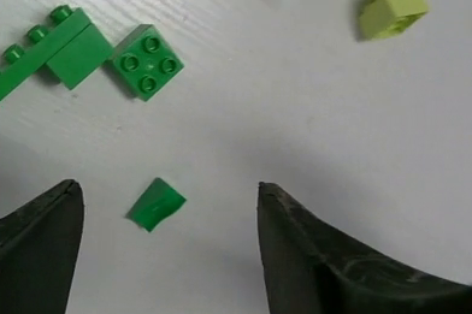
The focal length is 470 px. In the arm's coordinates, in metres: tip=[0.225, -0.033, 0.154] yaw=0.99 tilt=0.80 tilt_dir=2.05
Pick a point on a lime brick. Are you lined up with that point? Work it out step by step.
Lime brick: at (395, 9)
Going straight down, the gripper lands at: (68, 122)
Gap right in the image ≈ 0.211 m
Gap up in the image ≈ 0.067 m
Image right, in the arm's axes = (cos(yaw), sin(yaw)) = (cos(0.99), sin(0.99)) = (0.549, 0.836)
Image up, in the arm's axes = (-sin(yaw), cos(yaw)) = (-0.836, 0.549)
Move = gap right × image right + gap up × image up = 0.211 × (0.549, 0.836) + 0.067 × (-0.836, 0.549) = (0.060, 0.213) m
New position = tip + move = (0.225, -0.033) + (0.060, 0.213) = (0.285, 0.180) m
Length of the move = √(0.060² + 0.213²) = 0.221 m
Lined up (within 0.02 m)? 0.221 ≥ 0.02, so no
